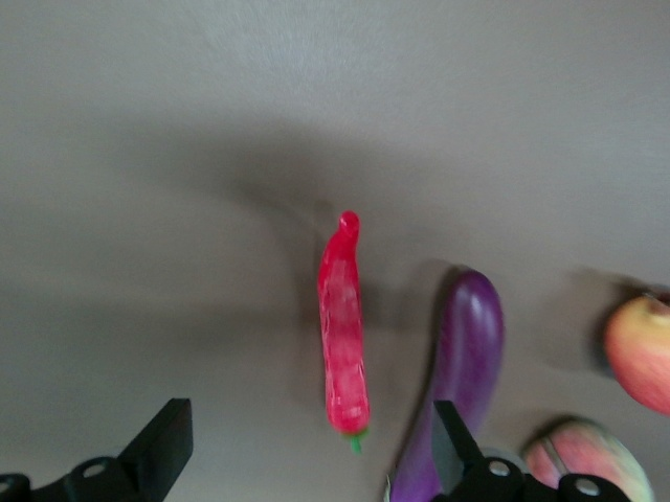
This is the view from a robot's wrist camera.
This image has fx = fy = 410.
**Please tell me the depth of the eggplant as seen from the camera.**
25.5 centimetres.

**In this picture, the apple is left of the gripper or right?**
Right.

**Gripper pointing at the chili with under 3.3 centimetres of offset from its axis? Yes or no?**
Yes.

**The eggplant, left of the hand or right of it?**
Right.

